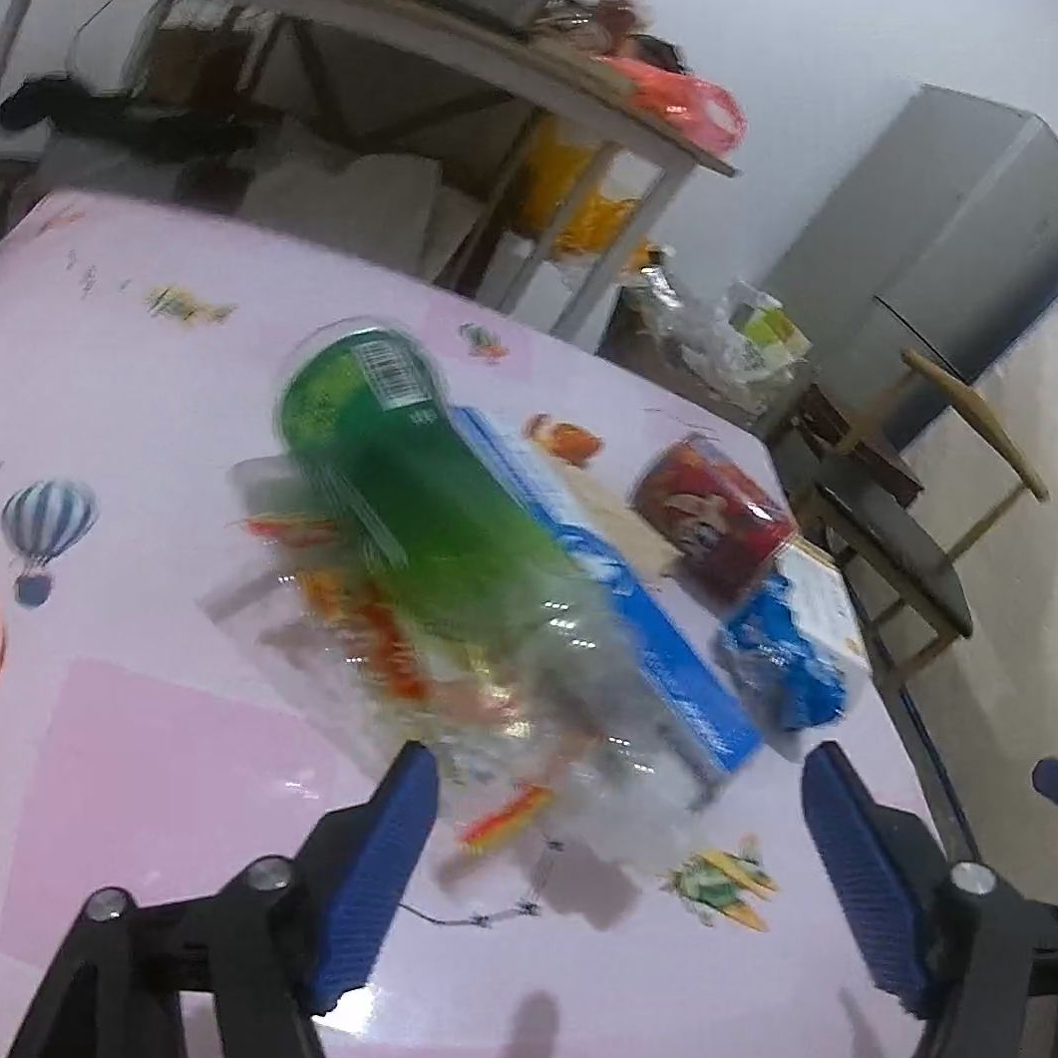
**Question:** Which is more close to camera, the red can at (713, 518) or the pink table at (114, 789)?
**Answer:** pink table

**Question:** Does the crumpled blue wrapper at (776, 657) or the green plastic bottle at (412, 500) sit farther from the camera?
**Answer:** crumpled blue wrapper

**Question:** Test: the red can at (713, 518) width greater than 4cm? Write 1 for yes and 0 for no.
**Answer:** 1

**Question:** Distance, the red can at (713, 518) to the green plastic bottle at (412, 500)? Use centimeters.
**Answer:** 20.3

